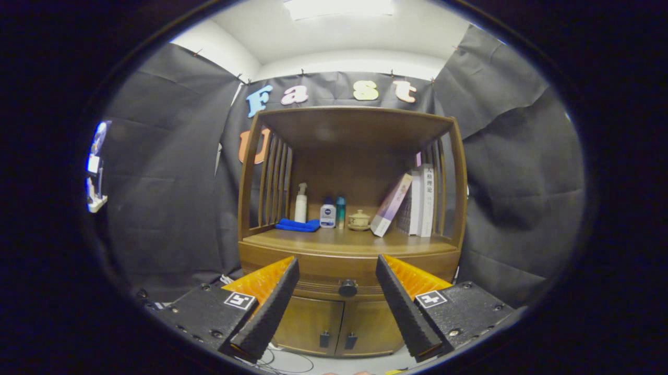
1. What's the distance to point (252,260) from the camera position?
32.3 centimeters
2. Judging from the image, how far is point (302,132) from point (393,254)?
47.9 centimeters
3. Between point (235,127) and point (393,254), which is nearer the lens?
point (393,254)
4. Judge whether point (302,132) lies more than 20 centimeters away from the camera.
yep
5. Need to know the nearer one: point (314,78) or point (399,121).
point (399,121)
